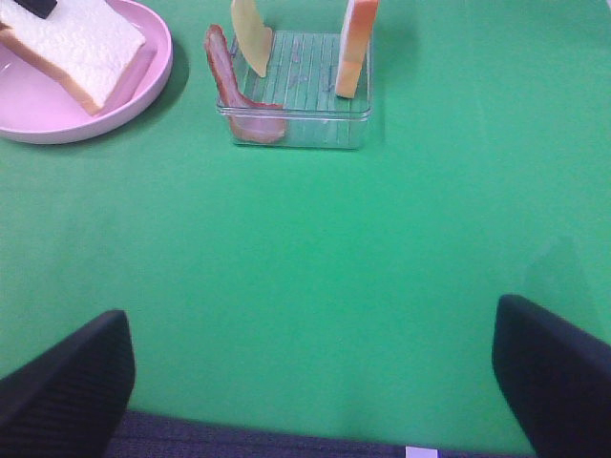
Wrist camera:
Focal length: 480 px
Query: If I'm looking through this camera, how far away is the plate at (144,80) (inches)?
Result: 19.2 in
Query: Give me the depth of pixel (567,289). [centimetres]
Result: 35.3 cm
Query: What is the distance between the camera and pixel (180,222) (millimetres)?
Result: 397 mm
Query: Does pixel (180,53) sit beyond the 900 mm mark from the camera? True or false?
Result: False
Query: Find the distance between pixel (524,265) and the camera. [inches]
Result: 14.4 in
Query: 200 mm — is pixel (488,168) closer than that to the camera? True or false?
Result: False
